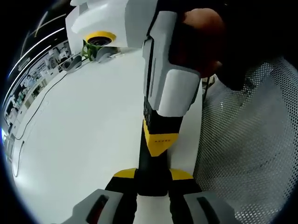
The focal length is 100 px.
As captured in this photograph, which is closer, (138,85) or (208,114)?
(208,114)

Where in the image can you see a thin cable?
[32,116]

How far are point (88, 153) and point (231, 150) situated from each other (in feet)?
0.72

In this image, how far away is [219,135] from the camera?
0.423ft

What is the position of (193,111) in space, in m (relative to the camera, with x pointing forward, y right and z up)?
(0.185, 0.079, 0.016)

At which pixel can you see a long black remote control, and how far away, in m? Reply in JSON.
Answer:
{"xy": [145, 163], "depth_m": 0.120}

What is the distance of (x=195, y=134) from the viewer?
0.15 m

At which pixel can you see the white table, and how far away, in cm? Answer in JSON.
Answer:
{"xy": [93, 140], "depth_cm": 15.0}

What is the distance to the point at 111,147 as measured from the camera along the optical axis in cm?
14.3

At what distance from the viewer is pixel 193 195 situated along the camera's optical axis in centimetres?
5.0

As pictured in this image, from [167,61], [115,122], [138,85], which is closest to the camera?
[167,61]

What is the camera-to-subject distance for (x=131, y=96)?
0.21m

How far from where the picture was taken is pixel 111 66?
13.56 inches

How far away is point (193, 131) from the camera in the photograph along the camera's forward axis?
0.16 m

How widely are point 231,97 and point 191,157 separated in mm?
123

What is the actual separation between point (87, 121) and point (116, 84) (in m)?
0.13

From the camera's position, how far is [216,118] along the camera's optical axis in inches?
6.01

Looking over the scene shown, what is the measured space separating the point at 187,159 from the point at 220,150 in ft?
0.17

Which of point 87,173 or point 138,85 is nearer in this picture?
point 87,173

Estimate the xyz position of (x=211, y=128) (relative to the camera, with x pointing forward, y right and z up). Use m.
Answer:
(0.152, 0.102, -0.016)
